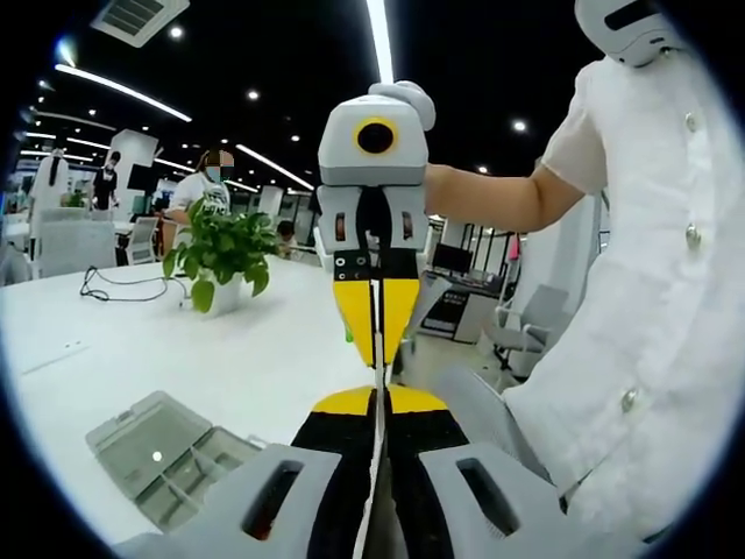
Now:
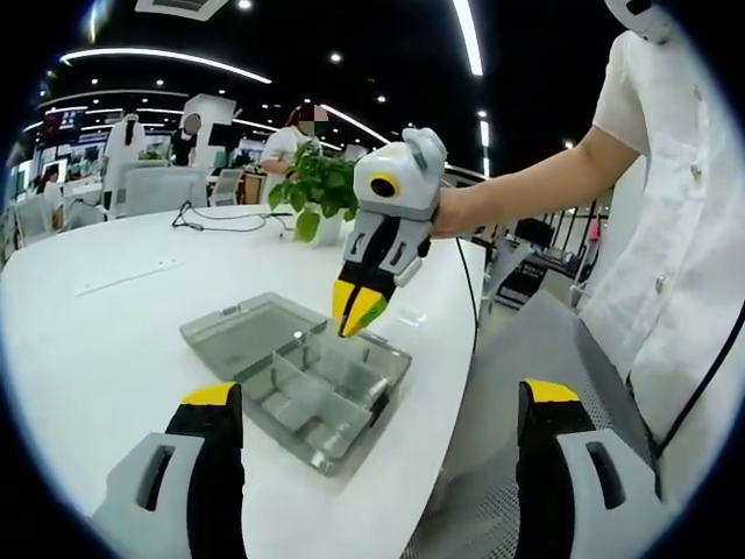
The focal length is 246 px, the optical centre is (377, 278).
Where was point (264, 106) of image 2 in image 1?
[184, 146]
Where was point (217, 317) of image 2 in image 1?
[113, 424]
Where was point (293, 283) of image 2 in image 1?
[187, 369]
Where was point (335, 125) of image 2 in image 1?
[251, 166]
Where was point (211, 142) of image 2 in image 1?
[130, 185]
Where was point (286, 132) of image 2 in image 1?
[194, 178]
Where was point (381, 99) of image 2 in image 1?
[294, 138]
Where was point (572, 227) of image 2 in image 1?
[490, 247]
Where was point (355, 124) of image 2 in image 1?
[270, 164]
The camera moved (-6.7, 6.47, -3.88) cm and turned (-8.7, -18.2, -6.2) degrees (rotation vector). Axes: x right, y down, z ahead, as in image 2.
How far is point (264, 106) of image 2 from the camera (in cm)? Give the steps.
Match in image 1: (184, 146)
Lens distortion: too large to triangulate
Depth by eye ≈ 402.0 cm
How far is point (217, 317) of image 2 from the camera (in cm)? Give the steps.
Match in image 1: (113, 424)
Lens distortion: too large to triangulate
Depth by eye ≈ 26.5 cm
